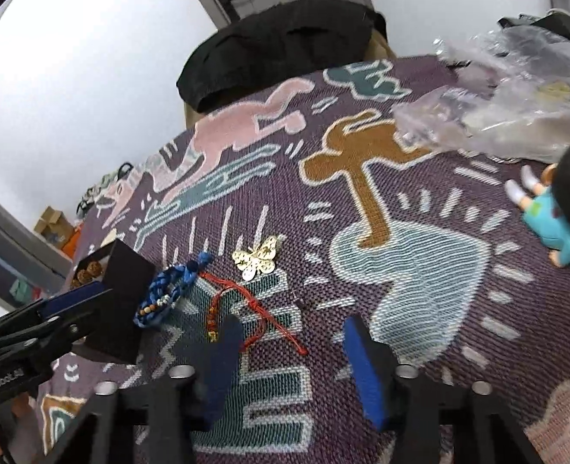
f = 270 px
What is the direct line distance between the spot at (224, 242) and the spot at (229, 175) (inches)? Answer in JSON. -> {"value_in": 4.2}
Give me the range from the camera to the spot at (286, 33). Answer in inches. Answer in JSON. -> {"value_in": 18.0}
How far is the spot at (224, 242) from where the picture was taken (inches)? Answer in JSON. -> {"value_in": 9.8}
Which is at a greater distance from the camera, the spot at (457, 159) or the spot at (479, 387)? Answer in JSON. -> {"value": "spot at (457, 159)"}
